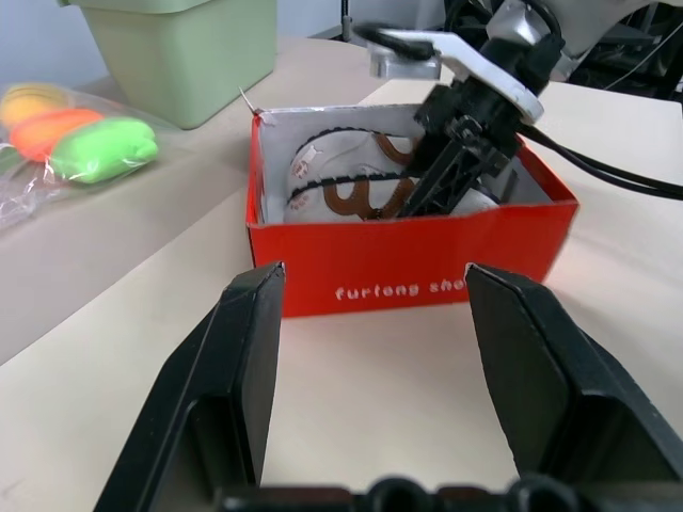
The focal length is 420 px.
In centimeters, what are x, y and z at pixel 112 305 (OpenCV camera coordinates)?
(-15.7, 3.4, 29.1)

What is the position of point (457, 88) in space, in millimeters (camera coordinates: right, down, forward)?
(69, -99, 247)

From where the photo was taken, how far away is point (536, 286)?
0.079 meters

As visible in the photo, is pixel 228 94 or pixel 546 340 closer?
pixel 546 340

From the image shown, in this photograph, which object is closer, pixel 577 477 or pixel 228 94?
pixel 577 477

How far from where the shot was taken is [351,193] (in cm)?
28.8

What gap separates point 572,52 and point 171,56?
14.37 inches

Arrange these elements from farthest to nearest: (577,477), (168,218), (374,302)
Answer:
(168,218)
(374,302)
(577,477)

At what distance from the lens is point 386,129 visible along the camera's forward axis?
0.355 meters

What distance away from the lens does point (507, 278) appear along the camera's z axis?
0.085 meters

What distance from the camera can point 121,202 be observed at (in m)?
0.385

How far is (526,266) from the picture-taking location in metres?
0.265

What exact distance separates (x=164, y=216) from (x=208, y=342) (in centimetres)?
33.4

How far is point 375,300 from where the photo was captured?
0.889 ft

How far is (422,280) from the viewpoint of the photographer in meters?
0.260

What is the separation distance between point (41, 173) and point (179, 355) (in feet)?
1.326

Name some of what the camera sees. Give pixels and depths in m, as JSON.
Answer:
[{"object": "orange-red shoebox", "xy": [411, 280], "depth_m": 0.259}, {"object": "whitish shoes", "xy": [352, 181], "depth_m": 0.290}]

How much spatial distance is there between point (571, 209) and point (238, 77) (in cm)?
45.9
